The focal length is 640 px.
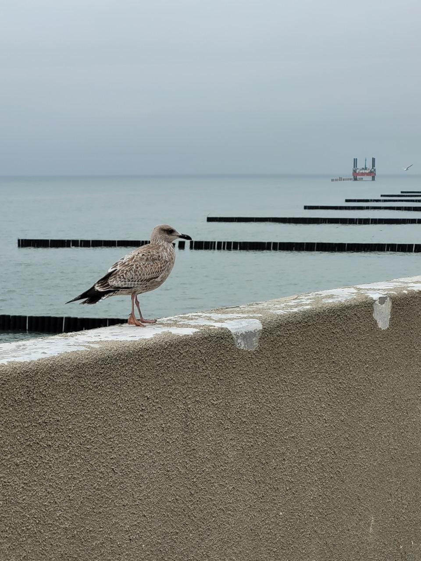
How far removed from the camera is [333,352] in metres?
2.05

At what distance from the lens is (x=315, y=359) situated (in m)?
2.01

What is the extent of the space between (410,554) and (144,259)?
1.42m

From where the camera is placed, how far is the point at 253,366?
1.85 m

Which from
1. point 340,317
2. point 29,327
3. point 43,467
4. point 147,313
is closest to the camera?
point 43,467

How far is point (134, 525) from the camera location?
1.62 metres

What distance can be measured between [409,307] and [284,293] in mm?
20864

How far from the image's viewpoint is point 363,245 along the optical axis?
32531 mm

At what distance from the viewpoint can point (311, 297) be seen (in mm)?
2191

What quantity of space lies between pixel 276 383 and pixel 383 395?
51 centimetres

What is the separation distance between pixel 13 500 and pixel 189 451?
0.49 metres

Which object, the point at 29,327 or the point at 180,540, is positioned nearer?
the point at 180,540

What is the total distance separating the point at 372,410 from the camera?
85.4 inches

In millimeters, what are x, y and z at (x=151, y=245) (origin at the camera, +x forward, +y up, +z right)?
(2373, 129, -217)

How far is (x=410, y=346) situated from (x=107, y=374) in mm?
1211

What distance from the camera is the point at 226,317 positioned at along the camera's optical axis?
193 cm

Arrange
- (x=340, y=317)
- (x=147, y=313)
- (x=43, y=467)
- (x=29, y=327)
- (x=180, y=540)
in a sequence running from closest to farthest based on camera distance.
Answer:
(x=43, y=467)
(x=180, y=540)
(x=340, y=317)
(x=29, y=327)
(x=147, y=313)

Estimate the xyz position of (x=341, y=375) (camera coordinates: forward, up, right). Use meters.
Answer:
(2.08, -0.31, 0.43)

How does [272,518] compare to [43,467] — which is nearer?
[43,467]

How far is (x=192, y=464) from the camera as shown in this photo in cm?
172

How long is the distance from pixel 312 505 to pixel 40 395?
3.32ft

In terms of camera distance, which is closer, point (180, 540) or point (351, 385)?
point (180, 540)

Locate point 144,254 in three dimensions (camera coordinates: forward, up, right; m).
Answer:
(2.28, 0.09, -0.24)
